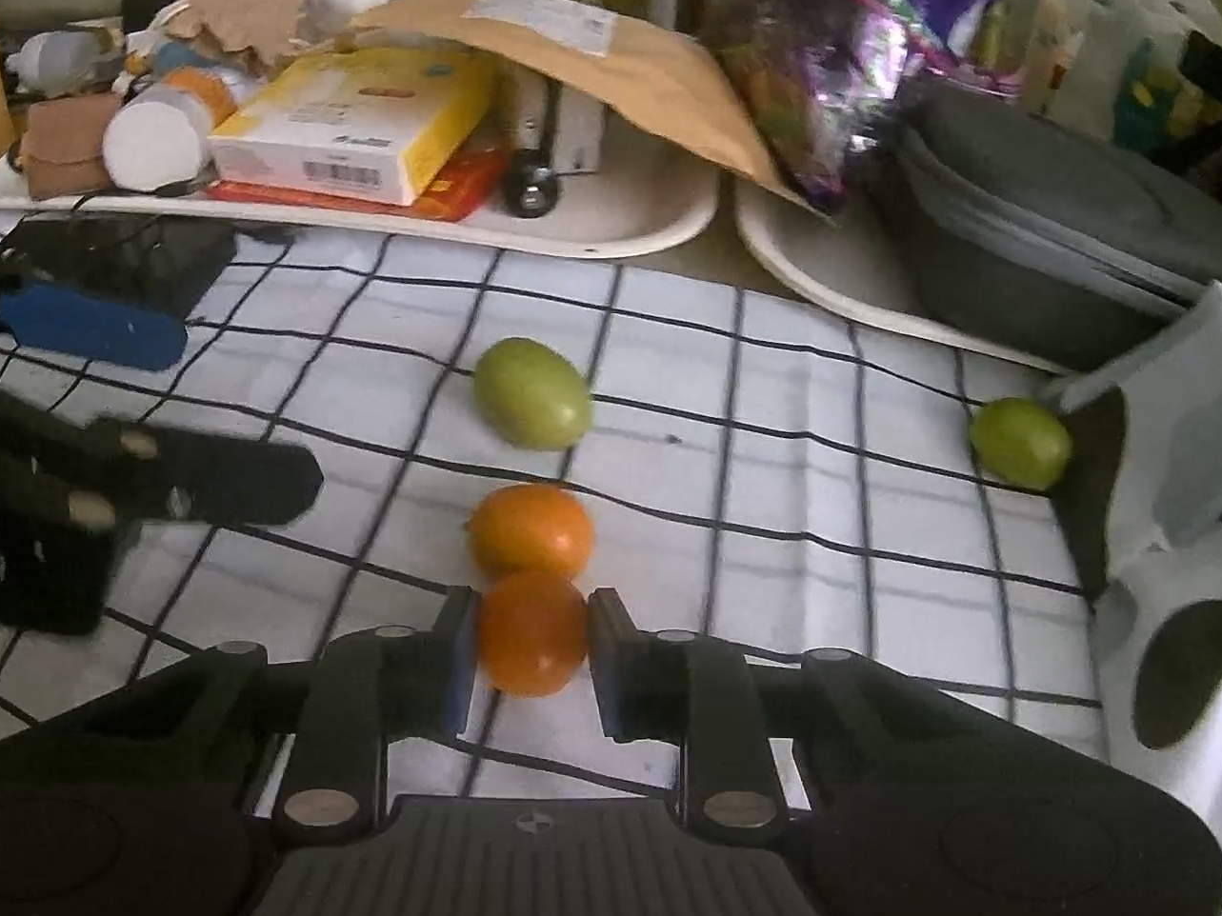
If this image were shown on a transparent display and viewed from its front, is the larger green fruit at (x=531, y=394) to the left or right of the small green fruit at (x=1018, y=441)?
=> Left
The small green fruit at (x=1018, y=441) sits toward which compass direction, west or east, if this photo was taken with the camera level and looking south?
=> West
